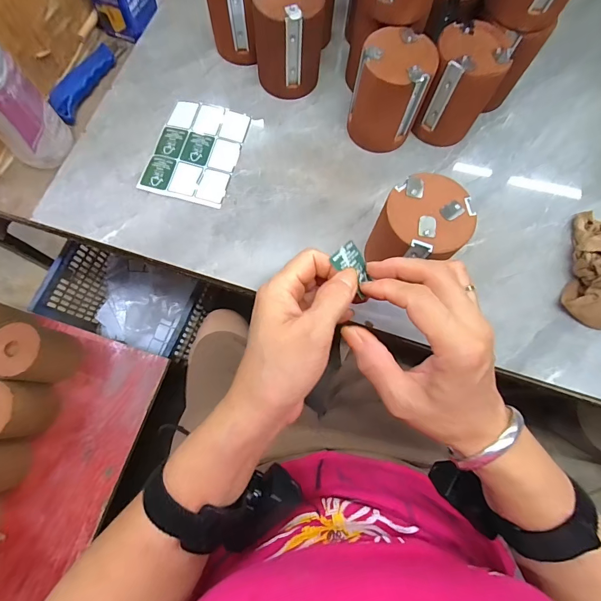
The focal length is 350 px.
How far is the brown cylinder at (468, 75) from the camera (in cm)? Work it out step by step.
Edge pixels: (482, 21), (448, 146)
True span ~ 15.1 cm
Span in pixels = sqrt((482 - 448)**2 + (146 - 21)**2) = 130 px
Depth = focal length * true span / span in pixels = 350 * 15.1 / 130 = 40.7 cm
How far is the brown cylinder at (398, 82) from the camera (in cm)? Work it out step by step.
Edge pixels: (412, 29), (360, 147)
True span ~ 14.8 cm
Span in pixels = sqrt((412 - 360)**2 + (147 - 29)**2) = 129 px
Depth = focal length * true span / span in pixels = 350 * 14.8 / 129 = 40.2 cm
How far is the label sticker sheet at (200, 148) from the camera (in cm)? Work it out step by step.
Edge pixels: (210, 104), (177, 198)
True span ~ 12.3 cm
Span in pixels = sqrt((210 - 177)**2 + (198 - 104)**2) = 100 px
Depth = focal length * true span / span in pixels = 350 * 12.3 / 100 = 43.0 cm
